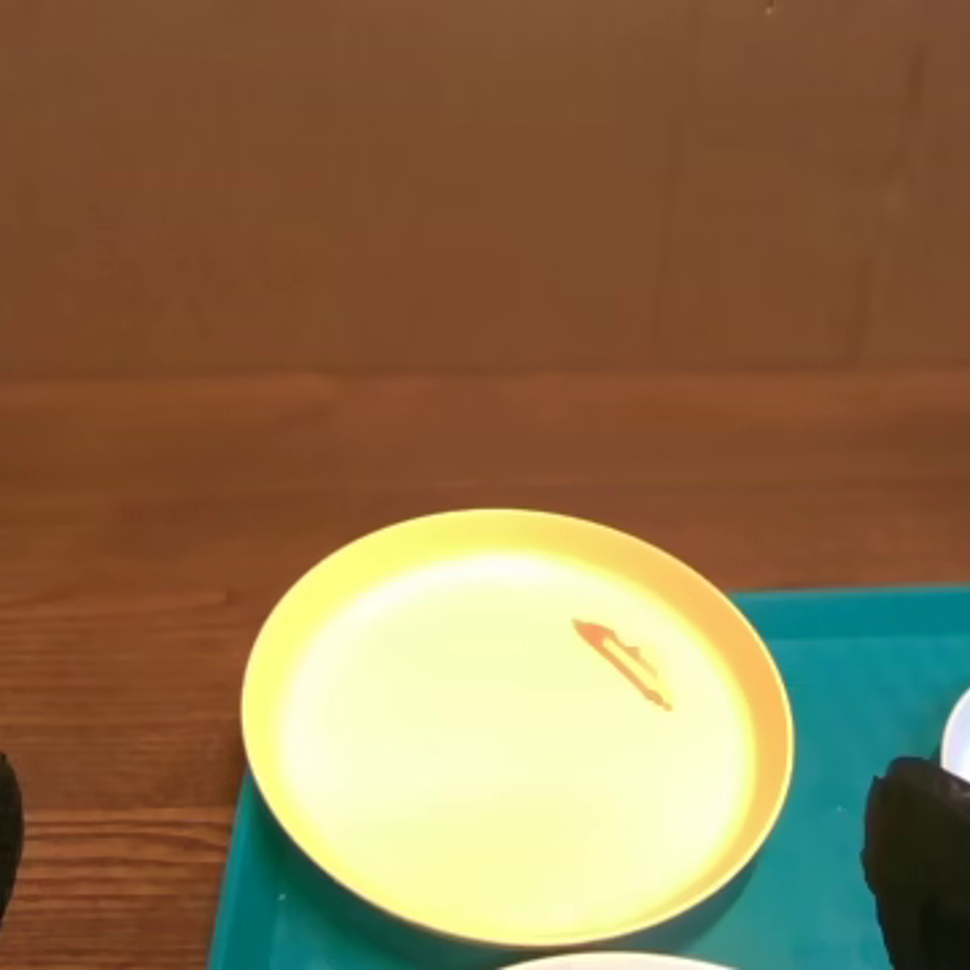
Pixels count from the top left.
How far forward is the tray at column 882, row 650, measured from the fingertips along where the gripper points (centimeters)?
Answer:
22.1
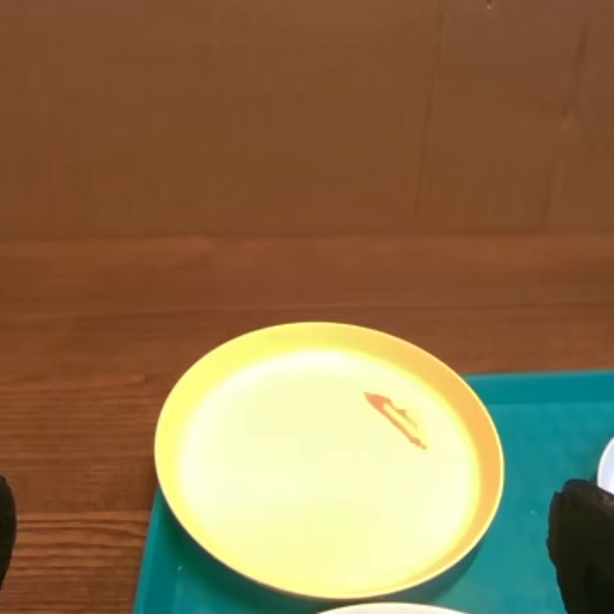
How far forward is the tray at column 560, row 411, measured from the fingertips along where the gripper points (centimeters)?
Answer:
22.1
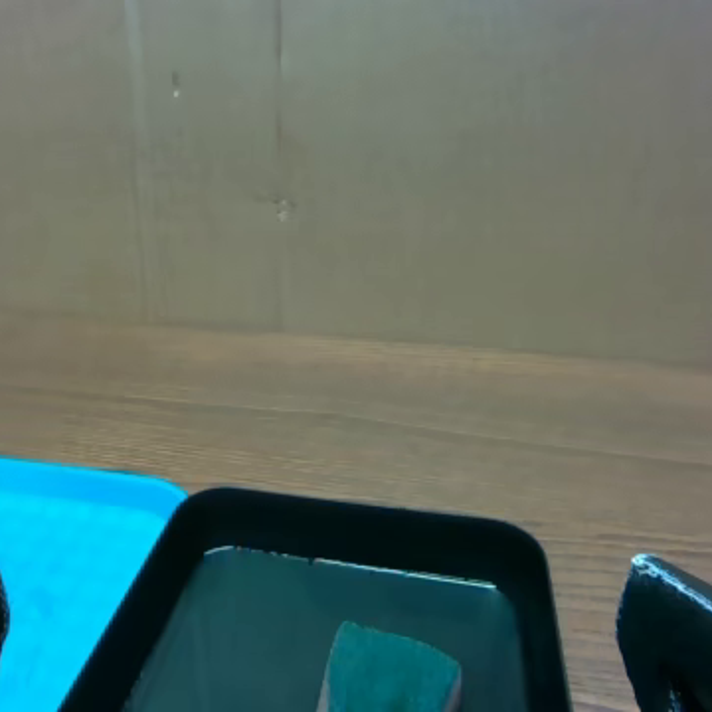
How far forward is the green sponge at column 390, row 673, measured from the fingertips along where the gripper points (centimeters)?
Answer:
11.0
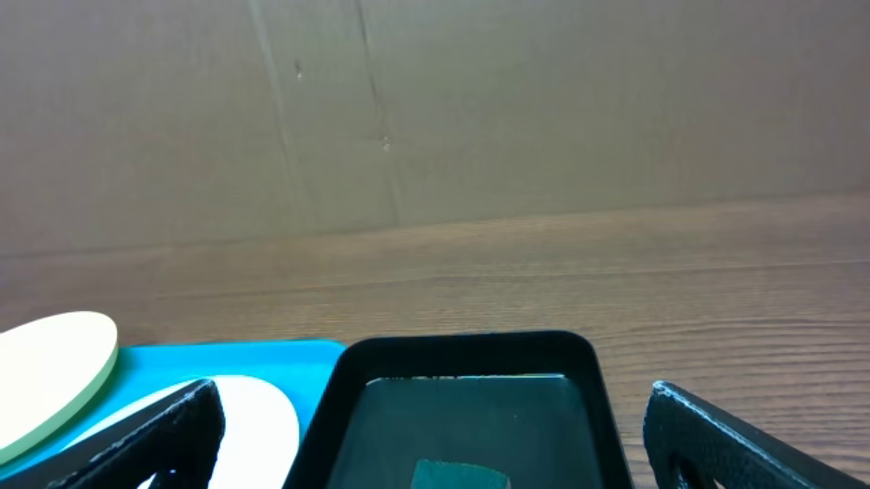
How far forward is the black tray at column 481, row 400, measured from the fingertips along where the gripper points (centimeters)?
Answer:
17.9
